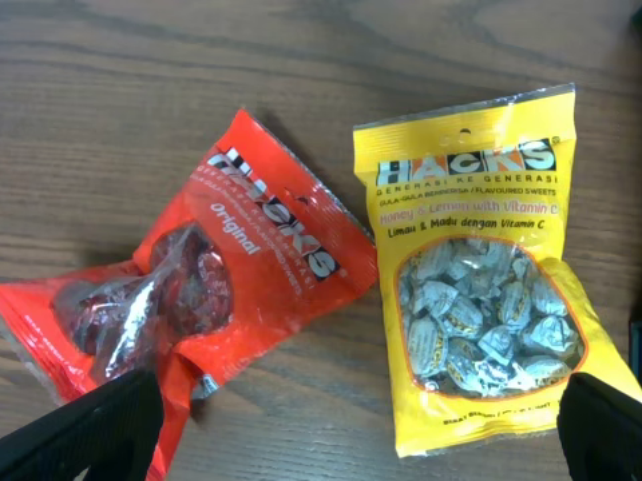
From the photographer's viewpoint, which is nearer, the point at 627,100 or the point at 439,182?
the point at 439,182

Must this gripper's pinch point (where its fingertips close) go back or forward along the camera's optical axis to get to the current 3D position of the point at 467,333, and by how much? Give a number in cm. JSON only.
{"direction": "forward", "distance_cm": 9.9}

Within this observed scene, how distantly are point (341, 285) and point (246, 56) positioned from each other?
166 mm

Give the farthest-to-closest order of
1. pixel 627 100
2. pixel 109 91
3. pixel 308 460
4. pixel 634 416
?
pixel 109 91 → pixel 627 100 → pixel 308 460 → pixel 634 416

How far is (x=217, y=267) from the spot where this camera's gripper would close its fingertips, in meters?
0.120

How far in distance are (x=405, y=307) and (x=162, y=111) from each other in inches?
7.69

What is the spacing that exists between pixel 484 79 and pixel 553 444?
0.208 meters

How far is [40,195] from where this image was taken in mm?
273

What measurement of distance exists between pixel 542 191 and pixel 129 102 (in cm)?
25.1

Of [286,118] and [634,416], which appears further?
[286,118]

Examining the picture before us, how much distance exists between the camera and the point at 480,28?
10.65 inches

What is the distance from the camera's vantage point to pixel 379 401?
21.7cm

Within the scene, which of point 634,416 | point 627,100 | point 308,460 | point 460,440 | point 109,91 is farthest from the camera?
point 109,91

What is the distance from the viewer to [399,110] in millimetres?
261

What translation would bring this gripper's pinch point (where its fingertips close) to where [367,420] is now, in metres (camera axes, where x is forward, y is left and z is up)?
(0.120, -0.016, -0.056)

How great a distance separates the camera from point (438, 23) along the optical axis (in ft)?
0.903

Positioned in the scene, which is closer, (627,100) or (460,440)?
(460,440)

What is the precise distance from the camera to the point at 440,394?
0.630 feet

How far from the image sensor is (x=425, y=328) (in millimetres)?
199

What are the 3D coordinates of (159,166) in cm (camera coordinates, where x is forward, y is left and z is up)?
(27.0, 9.6, 4.5)

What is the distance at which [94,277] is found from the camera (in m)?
0.206

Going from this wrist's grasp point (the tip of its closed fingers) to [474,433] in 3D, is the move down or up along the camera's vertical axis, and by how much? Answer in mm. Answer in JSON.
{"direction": "down", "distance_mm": 53}

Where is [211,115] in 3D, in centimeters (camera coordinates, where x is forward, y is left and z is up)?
(27.5, 6.7, 7.8)

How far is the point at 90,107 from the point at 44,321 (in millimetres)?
156

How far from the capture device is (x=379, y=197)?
22.3cm

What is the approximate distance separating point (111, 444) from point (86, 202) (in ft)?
0.724

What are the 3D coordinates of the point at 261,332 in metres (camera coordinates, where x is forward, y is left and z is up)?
(0.209, 0.028, -0.044)
